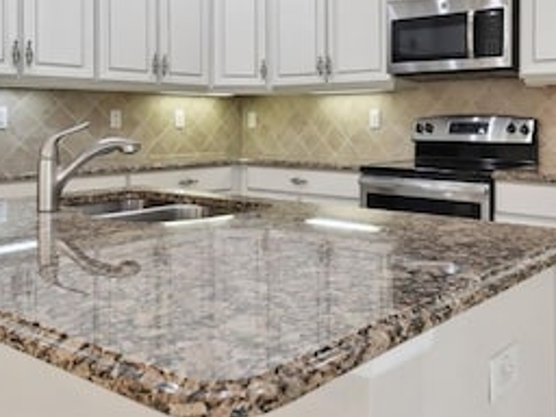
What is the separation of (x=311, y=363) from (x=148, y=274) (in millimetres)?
455

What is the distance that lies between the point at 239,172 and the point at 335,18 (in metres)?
1.17

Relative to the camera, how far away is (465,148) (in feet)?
11.6

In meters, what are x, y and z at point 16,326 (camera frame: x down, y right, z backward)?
(0.13, -0.30, -0.80)

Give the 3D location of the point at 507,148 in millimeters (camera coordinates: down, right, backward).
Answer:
(-327, 1244, -3406)

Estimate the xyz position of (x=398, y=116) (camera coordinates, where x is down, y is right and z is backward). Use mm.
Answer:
(-578, 755, -3938)

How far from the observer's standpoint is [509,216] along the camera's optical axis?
2.92 m

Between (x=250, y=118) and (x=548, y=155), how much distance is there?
223cm

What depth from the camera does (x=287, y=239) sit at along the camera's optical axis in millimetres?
1313

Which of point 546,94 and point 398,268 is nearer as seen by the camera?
point 398,268

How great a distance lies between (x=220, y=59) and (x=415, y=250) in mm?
3227

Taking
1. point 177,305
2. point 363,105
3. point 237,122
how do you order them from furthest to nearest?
1. point 237,122
2. point 363,105
3. point 177,305

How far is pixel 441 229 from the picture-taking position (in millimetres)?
1416

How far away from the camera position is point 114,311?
0.83 meters

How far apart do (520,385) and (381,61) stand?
8.60 ft

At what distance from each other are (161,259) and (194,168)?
2.90 meters

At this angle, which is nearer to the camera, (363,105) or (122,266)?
(122,266)

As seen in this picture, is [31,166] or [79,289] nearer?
[79,289]

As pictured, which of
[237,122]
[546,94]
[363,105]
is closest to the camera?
[546,94]

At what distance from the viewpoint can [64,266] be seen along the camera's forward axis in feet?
3.65

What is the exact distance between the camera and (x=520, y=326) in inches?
49.3

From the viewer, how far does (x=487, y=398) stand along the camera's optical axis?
3.78ft

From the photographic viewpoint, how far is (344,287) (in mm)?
918
